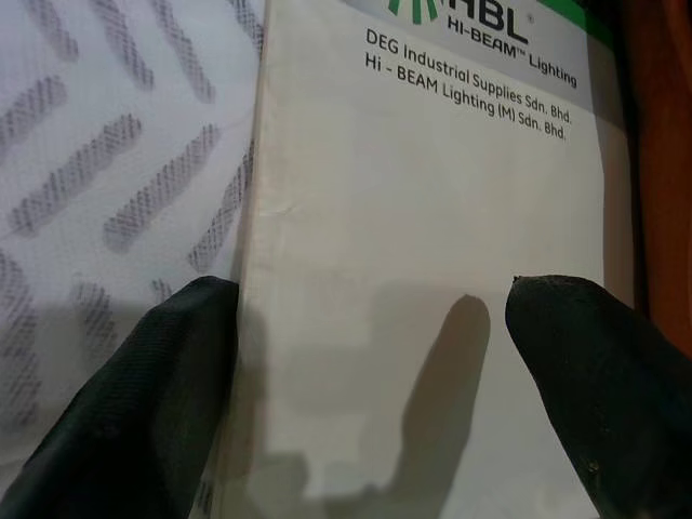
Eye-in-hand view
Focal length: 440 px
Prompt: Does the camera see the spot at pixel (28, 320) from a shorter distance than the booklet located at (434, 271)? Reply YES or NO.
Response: YES

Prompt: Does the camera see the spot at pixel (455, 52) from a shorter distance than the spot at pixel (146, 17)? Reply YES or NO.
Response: NO

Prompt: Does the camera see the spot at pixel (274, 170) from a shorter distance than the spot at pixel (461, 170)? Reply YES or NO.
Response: YES

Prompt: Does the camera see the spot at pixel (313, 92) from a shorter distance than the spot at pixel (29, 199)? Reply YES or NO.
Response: NO

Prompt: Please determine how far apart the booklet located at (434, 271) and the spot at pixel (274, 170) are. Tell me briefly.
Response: Close to 49mm.

